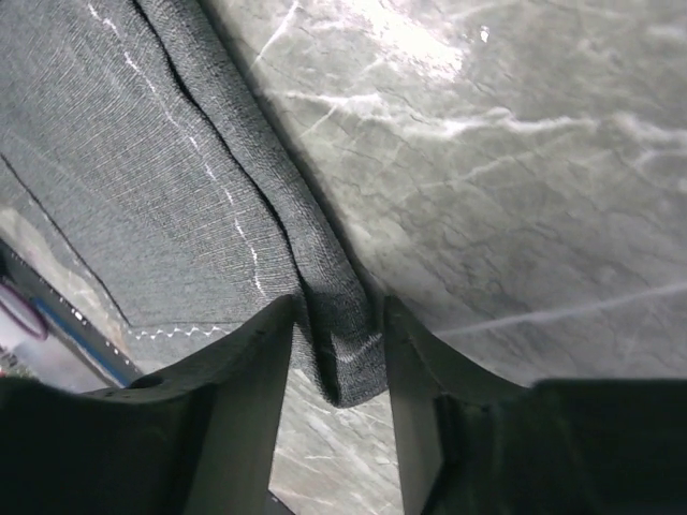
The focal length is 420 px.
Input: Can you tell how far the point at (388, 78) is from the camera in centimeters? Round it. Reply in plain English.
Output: It's about 11 cm away.
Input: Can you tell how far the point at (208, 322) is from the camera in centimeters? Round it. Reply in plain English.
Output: It's about 23 cm away.
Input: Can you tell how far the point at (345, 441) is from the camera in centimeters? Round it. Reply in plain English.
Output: It's about 23 cm away.
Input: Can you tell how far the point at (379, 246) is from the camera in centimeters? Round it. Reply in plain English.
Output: It's about 14 cm away.
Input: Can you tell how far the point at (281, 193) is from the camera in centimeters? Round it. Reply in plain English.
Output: It's about 14 cm away.
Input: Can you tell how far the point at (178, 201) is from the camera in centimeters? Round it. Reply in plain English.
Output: It's about 18 cm away.
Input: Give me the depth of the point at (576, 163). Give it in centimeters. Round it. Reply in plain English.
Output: Its depth is about 9 cm.
